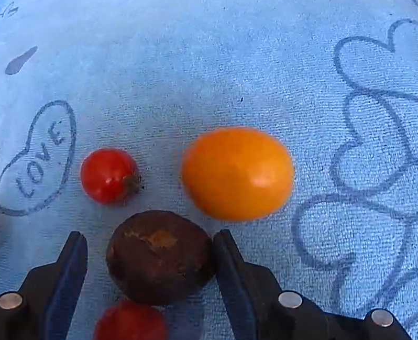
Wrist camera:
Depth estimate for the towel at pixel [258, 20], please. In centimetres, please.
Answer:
Its depth is about 18.6cm.
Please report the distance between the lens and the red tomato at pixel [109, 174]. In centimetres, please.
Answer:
That's 13.7cm.
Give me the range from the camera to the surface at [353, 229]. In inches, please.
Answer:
About 4.7in from the camera.
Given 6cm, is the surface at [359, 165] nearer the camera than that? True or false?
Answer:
false
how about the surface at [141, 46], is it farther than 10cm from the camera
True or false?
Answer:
true
